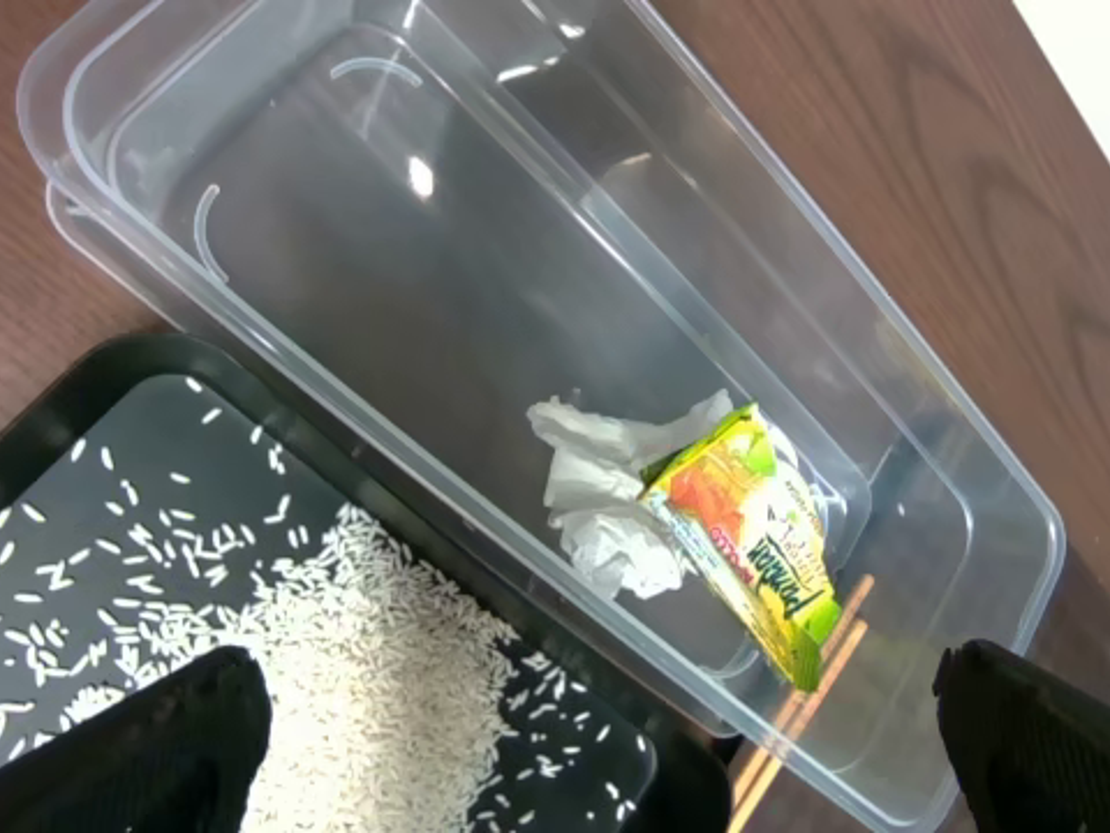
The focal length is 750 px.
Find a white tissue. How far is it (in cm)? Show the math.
Position in the image: (604, 447)
Edge pixels: (630, 421), (637, 592)
Span in the image = √((637 − 630)² + (592 − 421)²) = 171 px
Physical span ≈ 6.3 cm
Distance from the camera = focal length × physical span / span in the image = 750 × 6.3 / 171 = 27.6 cm
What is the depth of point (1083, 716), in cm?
7.1
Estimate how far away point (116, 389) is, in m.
0.228
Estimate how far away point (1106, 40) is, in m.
0.418
